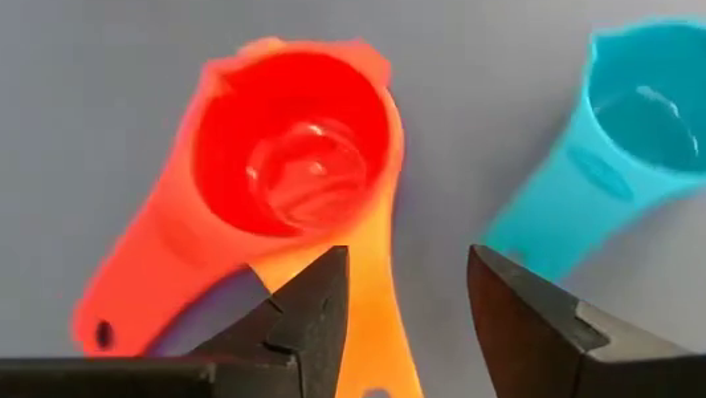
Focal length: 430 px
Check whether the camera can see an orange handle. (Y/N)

Y

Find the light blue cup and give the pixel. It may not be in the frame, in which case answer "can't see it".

x=673, y=110

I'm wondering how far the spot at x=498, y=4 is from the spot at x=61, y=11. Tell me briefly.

About 25.9 centimetres.

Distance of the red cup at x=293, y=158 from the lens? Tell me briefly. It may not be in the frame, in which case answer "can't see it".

Somewhere near 17.8 centimetres.

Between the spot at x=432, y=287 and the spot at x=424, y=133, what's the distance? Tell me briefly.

Best guess: 7.2 centimetres.

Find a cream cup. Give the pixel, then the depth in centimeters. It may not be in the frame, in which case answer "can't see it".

can't see it

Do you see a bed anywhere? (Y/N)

N

